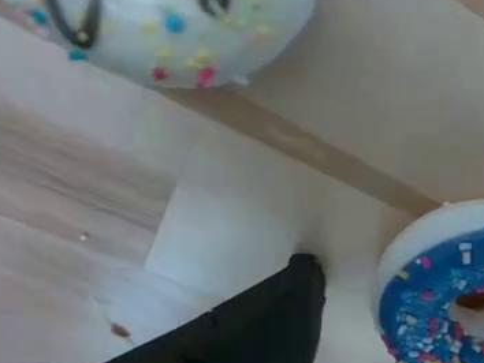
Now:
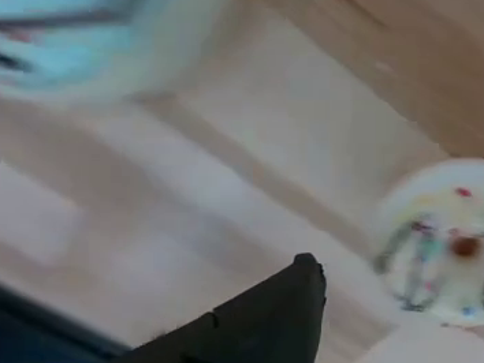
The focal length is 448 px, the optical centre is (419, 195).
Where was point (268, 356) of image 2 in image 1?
on the gripper
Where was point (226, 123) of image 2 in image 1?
out of view
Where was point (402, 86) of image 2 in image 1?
out of view
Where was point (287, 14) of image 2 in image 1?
out of view
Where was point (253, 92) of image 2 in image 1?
out of view
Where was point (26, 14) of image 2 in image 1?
out of view
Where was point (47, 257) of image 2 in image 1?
out of view
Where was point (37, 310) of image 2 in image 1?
out of view
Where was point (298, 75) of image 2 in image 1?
out of view
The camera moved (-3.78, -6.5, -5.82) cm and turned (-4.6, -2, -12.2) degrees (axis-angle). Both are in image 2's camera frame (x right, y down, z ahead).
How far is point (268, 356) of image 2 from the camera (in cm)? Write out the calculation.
Same point in image 1: it moves with the camera, so can't triangulate
Estimated depth ≈ 7.5 cm
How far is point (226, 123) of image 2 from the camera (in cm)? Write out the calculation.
Same point in image 1: out of view, so can't triangulate
Estimated depth ≈ 11.2 cm
